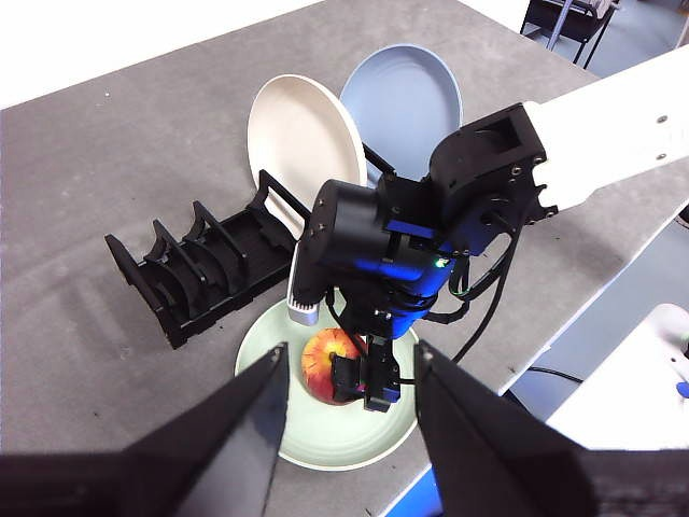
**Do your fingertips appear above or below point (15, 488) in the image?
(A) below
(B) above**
B

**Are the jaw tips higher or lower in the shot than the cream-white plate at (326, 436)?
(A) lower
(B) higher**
B

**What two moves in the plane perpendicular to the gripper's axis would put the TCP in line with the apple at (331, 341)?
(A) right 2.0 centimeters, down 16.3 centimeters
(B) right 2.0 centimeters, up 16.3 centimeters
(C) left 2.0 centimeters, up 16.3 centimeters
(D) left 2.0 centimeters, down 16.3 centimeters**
D

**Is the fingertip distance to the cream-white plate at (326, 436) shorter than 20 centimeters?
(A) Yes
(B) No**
B

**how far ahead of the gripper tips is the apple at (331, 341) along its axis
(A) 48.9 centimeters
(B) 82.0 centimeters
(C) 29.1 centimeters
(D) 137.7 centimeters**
C

